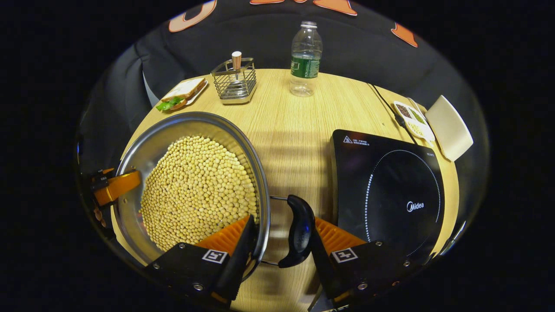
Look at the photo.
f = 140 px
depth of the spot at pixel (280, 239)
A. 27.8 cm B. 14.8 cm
B. 14.8 cm
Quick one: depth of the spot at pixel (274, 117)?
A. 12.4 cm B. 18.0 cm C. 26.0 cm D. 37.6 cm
C. 26.0 cm
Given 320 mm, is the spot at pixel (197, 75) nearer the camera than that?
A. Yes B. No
B. No
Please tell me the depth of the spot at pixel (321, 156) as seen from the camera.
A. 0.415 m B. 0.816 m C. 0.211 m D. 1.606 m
C. 0.211 m
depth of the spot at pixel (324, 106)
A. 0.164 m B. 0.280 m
B. 0.280 m
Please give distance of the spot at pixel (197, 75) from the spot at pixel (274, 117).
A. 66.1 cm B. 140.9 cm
A. 66.1 cm
